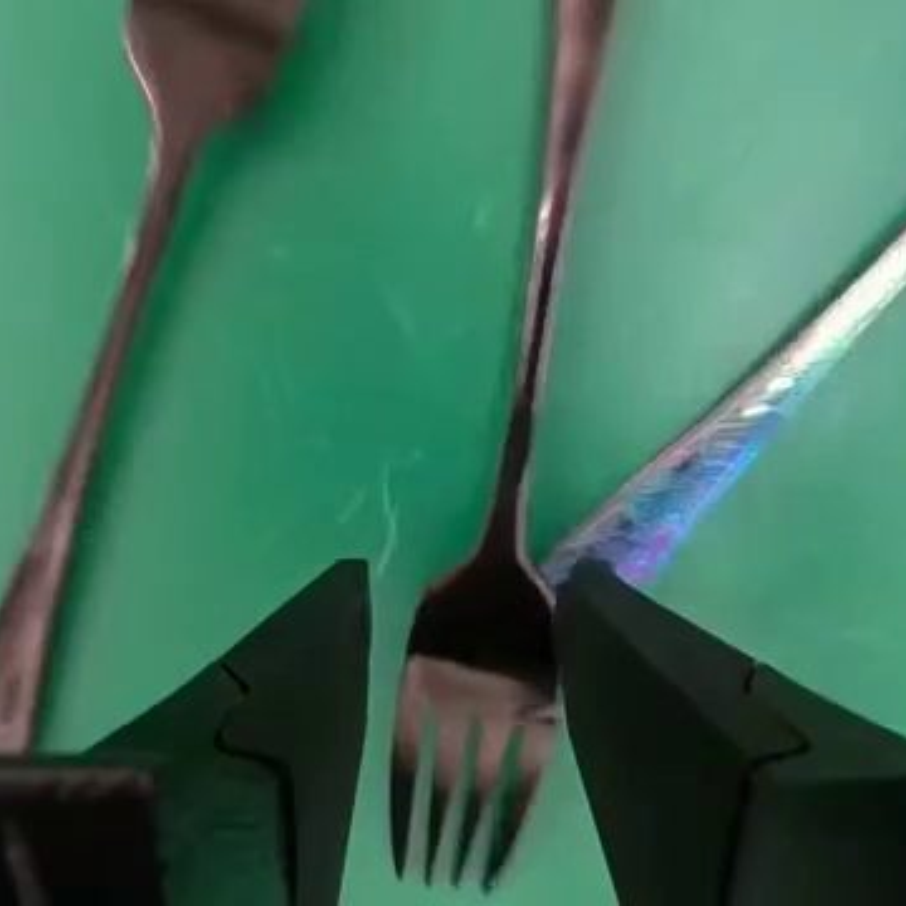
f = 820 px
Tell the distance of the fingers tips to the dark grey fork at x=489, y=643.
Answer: 3.5 cm
